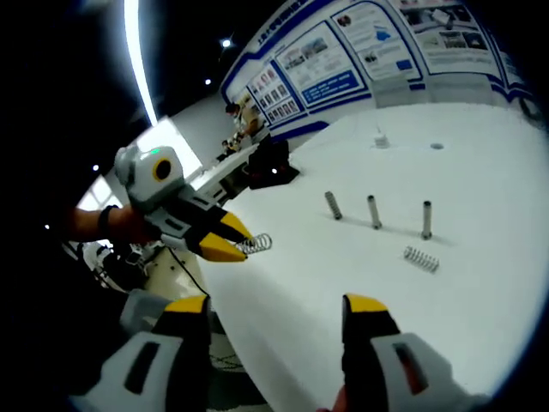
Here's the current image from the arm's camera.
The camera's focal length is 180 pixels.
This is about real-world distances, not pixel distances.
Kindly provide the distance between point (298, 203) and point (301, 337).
around 32.0 centimeters
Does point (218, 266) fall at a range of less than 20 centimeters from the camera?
no
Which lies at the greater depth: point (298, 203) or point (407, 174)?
point (298, 203)
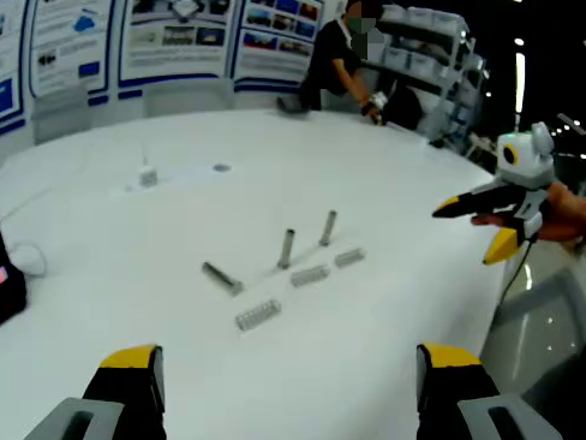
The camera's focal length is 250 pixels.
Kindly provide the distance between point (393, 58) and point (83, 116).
around 283.0 centimeters
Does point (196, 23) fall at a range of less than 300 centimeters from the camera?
yes
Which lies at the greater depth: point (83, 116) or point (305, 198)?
point (83, 116)
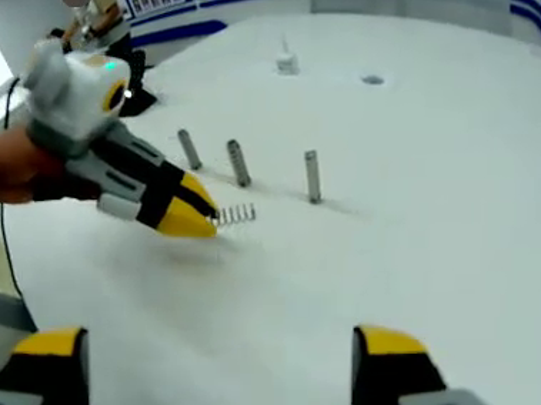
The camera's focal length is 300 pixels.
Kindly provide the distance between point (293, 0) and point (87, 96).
around 242.5 centimeters
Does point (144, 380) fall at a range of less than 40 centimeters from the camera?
yes
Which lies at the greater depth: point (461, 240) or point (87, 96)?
point (461, 240)
